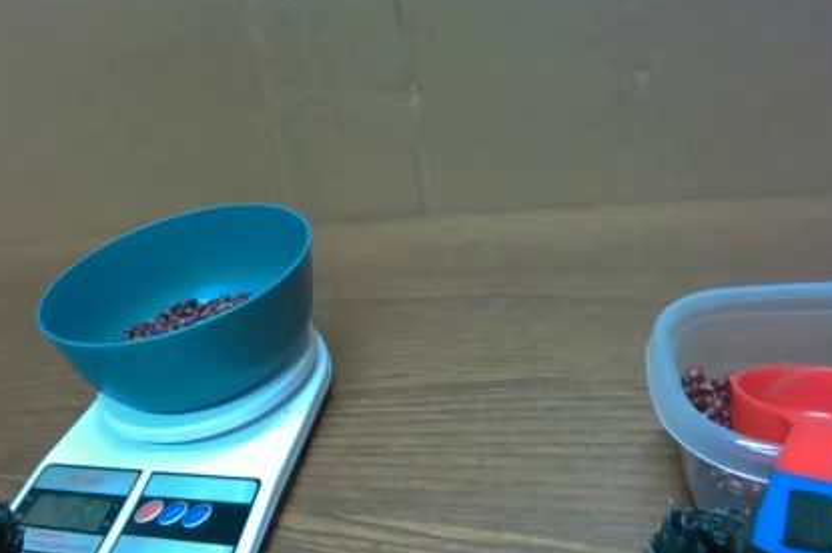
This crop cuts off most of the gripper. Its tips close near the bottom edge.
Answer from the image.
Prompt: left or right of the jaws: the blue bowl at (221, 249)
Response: Easy: left.

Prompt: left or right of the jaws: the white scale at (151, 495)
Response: Easy: left.

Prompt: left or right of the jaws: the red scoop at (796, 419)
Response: Easy: right.

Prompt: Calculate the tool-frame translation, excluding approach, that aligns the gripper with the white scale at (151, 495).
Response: The gripper should go 10 centimetres left and 17 centimetres down.

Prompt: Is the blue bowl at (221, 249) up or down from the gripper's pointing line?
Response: To aim directly at the blue bowl at (221, 249), the end effector must shift, in its own frame, down.

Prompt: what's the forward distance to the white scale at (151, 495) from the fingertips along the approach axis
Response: 20 centimetres or so.

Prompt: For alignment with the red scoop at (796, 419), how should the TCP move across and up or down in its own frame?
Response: Aligning the claw with the red scoop at (796, 419) in the gripper frame takes 17 centimetres right and 6 centimetres down.

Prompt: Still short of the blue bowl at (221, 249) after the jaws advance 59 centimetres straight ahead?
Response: No

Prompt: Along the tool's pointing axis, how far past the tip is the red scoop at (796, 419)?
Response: About 13 centimetres.

